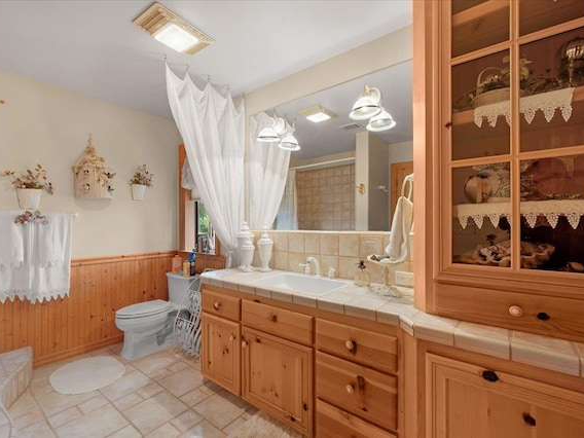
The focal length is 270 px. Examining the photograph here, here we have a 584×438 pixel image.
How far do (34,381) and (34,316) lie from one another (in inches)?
21.0

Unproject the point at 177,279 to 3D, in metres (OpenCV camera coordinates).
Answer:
(-1.28, 0.67, 2.95)

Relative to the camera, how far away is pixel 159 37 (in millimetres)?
1707

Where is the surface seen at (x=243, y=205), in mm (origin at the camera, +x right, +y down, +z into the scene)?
(-453, -128, 2460)

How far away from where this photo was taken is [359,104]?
1670mm

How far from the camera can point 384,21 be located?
5.43 ft

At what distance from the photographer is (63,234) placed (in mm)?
2328

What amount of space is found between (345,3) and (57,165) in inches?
106

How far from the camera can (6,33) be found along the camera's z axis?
1673 mm

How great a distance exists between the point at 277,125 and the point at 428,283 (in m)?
1.74

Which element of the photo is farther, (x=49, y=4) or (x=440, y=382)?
(x=49, y=4)

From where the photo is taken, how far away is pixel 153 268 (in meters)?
3.06

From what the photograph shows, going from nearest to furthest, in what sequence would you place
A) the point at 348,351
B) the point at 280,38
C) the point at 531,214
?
1. the point at 531,214
2. the point at 348,351
3. the point at 280,38

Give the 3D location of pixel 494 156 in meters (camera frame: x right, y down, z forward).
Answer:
(0.80, -0.25, 1.10)

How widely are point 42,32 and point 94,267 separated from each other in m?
1.95

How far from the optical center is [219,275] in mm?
2011

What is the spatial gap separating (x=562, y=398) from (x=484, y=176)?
793mm

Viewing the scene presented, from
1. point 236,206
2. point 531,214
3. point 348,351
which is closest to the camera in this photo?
point 531,214

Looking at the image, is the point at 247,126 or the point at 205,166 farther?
the point at 247,126

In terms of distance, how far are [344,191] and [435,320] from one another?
3.62ft

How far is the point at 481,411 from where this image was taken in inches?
39.1

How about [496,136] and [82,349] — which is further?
[82,349]

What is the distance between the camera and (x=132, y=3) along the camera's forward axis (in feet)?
4.85
